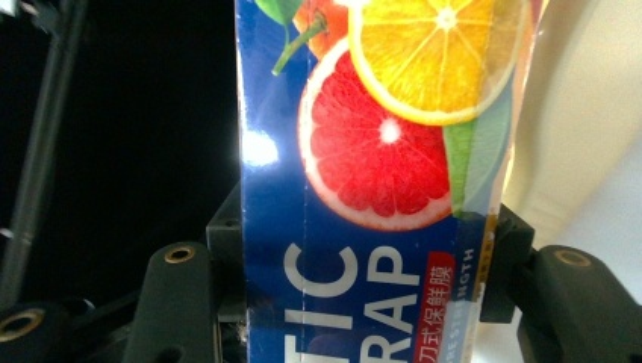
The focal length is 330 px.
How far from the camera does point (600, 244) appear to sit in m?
0.234

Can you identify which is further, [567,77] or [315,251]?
[567,77]

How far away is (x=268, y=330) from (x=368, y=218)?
0.029 m

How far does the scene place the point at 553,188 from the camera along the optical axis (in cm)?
25.9

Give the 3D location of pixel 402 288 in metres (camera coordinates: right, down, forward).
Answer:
(0.013, 0.018, 0.054)

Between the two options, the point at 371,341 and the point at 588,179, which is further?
the point at 588,179

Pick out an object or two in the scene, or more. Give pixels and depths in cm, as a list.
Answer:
- box (379,182): 4.9 cm

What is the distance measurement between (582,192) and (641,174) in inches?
1.34

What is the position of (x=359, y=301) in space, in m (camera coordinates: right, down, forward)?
(0.007, 0.020, 0.055)

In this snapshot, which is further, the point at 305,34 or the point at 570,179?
the point at 570,179

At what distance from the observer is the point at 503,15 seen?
43 mm

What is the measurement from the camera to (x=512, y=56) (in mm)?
45

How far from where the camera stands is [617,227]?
0.751 ft

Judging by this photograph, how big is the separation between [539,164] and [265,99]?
0.290 metres

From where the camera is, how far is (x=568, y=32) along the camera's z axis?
0.885 ft

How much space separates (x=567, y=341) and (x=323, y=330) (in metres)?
0.038

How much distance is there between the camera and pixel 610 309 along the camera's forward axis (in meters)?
0.052

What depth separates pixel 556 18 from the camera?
0.279 meters
